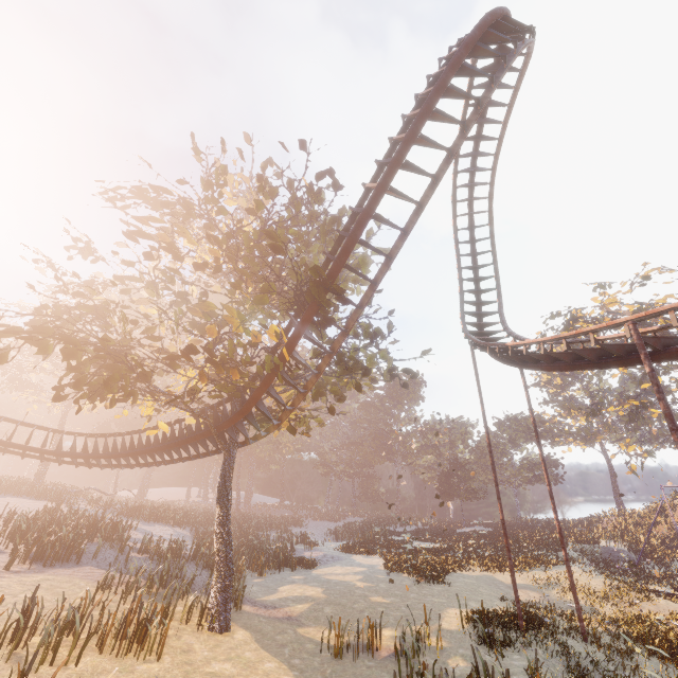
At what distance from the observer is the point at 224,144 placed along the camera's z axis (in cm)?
1277

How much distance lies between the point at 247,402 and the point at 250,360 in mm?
1899

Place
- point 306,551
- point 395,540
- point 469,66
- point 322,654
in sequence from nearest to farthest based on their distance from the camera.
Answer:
point 469,66
point 322,654
point 306,551
point 395,540

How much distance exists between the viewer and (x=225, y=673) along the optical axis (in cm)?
928

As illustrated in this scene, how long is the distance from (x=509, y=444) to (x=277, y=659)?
6289cm

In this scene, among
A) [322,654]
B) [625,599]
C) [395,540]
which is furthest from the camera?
[395,540]

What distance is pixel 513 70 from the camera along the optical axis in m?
15.2

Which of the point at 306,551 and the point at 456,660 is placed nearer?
the point at 456,660

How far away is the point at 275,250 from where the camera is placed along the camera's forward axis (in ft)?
31.1

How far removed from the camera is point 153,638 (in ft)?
34.3

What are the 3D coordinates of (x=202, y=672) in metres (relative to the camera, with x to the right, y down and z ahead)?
(-3.67, 8.98, 9.13)

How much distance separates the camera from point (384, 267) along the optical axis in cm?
1095

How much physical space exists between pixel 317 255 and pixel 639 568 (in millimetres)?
34097

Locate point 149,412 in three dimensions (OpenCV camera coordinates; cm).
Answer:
(-1076, 419, 1928)

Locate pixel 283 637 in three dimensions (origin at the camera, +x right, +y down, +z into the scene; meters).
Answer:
(-2.02, 10.82, 12.30)

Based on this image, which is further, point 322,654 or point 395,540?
point 395,540

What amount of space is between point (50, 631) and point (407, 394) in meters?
61.2

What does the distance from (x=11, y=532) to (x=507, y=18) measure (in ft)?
107

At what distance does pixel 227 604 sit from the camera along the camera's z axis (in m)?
12.2

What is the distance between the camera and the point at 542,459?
572 inches

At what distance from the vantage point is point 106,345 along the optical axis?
34.3 ft

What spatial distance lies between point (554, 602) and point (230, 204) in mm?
26990

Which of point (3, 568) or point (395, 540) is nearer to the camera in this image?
point (3, 568)
